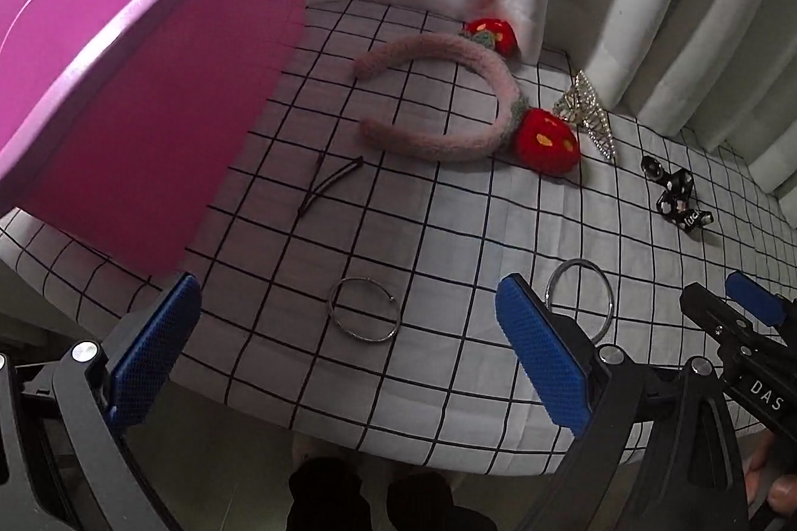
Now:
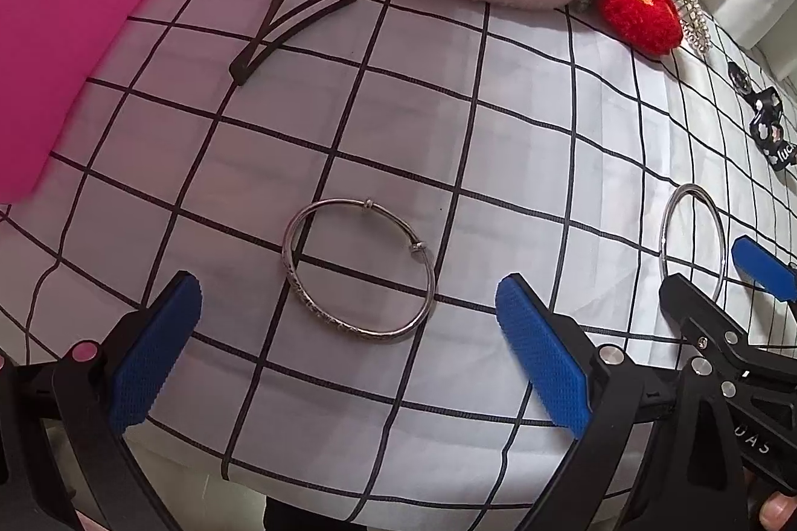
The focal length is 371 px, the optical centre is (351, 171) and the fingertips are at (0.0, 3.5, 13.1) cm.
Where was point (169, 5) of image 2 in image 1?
[252, 161]
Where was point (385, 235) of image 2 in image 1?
[376, 294]
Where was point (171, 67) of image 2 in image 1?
[259, 204]
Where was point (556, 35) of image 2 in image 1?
[481, 176]
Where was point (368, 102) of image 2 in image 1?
[368, 227]
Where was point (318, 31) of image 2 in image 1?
[341, 186]
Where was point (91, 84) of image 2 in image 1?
[209, 209]
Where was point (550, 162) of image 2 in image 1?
[466, 255]
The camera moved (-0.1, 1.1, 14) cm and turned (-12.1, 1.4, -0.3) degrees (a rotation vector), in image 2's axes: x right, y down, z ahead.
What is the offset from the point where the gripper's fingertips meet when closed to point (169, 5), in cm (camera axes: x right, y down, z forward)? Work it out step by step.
Match in image 1: (252, 161)
Lens distortion: too large to triangulate
Depth by eye: about 15.5 cm
Right of the camera: about -9.0 cm
Down from the camera: about -8.2 cm
From the fingertips = (right, down, depth) - fingertips = (-9.0, -8.2, 15.5) - (0.0, 3.5, 13.1) = (-9.0, -11.7, 2.4) cm
Is that point where the fingertips would close? no
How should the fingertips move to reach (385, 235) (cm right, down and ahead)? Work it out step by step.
Match in image 1: (376, 294)
Lens distortion: too large to triangulate
Depth by eye: about 12.5 cm
Right of the camera = (x - centre x) * depth / focal length = (385 - 351) * 12.5 / 371 = 1.1 cm
Down from the camera = (y - centre y) * depth / focal length = (235 - 171) * 12.5 / 371 = 2.2 cm
From the fingertips = (right, down, depth) - fingertips = (1.1, 2.2, 12.5) - (0.0, 3.5, 13.1) = (1.1, -1.3, -0.6) cm
Is that point where the fingertips would close? maybe
